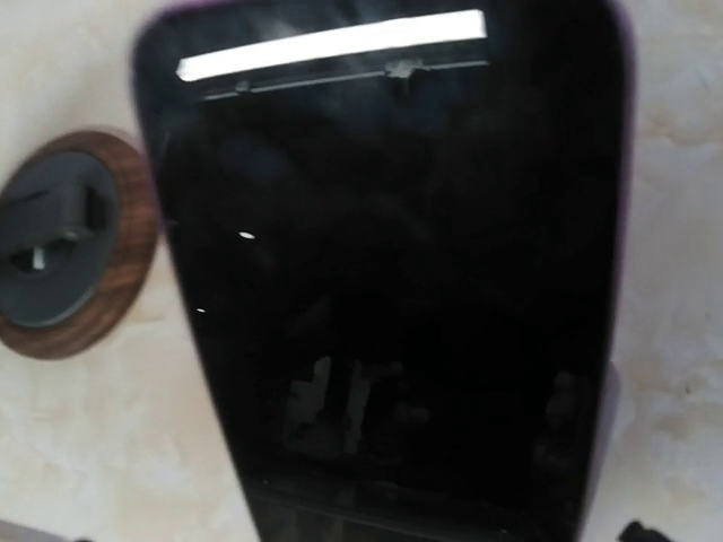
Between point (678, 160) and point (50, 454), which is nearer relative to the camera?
point (678, 160)

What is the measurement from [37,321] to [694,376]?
0.22 m

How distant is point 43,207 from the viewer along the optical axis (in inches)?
7.50

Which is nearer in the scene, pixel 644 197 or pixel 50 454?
pixel 644 197

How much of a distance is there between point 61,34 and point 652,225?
0.27m

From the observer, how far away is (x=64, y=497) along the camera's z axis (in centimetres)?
18.7

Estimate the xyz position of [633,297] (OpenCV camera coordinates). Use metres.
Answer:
(0.079, 0.007, 0.155)

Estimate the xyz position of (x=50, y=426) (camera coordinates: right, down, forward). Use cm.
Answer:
(-11.4, 5.8, 19.6)

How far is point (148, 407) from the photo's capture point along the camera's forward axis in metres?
0.19

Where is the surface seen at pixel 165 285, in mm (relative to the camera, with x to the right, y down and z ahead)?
(-67, 5, 197)

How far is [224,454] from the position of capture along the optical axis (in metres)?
0.18

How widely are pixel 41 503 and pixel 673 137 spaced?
0.25m

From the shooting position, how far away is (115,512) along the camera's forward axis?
0.18 meters

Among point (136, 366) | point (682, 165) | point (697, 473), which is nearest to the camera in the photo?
point (697, 473)

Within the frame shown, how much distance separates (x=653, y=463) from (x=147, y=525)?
158 millimetres

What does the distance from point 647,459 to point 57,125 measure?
0.26 metres

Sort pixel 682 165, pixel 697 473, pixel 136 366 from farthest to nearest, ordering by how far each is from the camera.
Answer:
pixel 136 366
pixel 682 165
pixel 697 473

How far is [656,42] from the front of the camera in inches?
6.75

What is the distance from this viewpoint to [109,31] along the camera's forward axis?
0.24 meters

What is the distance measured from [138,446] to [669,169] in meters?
0.19

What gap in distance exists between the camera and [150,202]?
0.20 metres

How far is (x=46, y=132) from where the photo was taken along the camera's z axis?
0.23m
